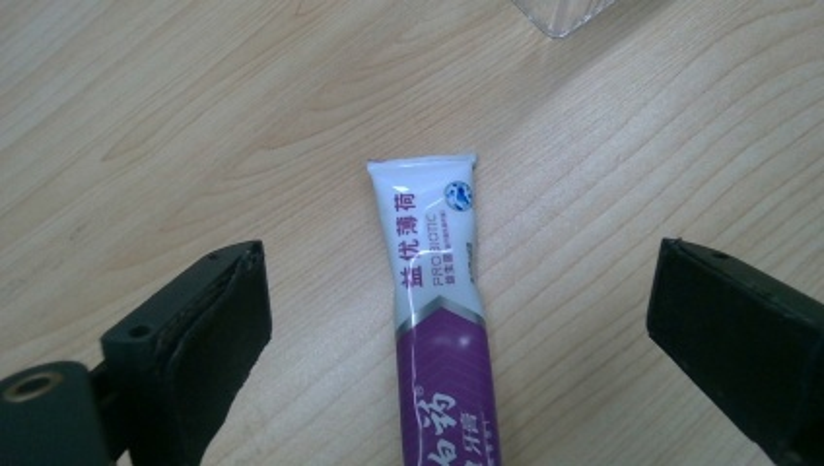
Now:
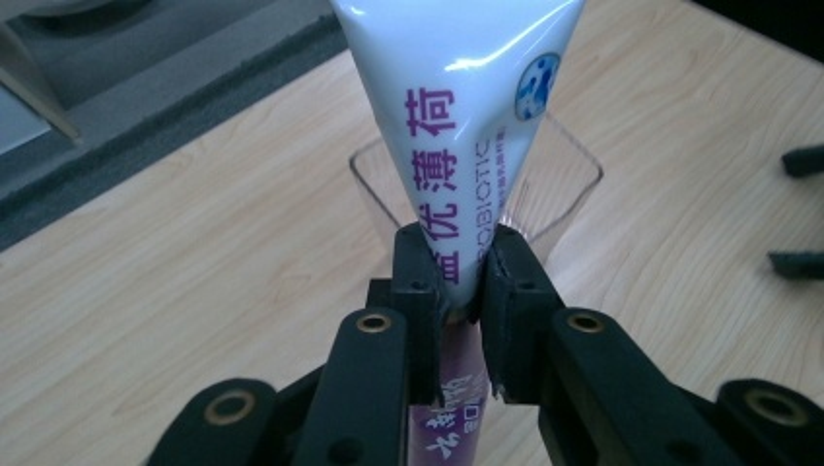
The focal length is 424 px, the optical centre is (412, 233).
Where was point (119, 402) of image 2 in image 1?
[109, 147]
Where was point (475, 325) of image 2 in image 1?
moved
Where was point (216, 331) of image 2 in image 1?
[221, 56]
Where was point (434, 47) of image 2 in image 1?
moved
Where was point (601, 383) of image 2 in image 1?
on the gripper
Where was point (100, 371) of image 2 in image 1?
[82, 112]
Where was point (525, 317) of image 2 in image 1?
on the gripper
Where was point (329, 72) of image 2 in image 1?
out of view
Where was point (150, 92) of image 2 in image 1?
out of view
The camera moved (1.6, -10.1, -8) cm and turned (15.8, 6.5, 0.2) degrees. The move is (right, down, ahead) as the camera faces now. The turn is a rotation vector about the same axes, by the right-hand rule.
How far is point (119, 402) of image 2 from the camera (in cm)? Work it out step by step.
Match in image 1: (109, 147)
Lens distortion: small
Without the rotation = (109, 147) rotated by (-15.8, -6.5, -0.2) degrees = (36, 264)
Shift in y = 264 - 402 = -138 px
Pixels from centre = 264 - 233 = 31 px
Depth = (focal length * move down - pixels from centre * move ahead) / shift = (424 * (-10.1) - 31 * (-8)) / (-138) = (-4282.4 - (-248)) / (-138) = -4034.4 / (-138) = 29.2 cm
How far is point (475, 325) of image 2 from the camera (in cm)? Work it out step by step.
Match in image 1: it moved, so can't triangulate
Depth: about 10.2 cm
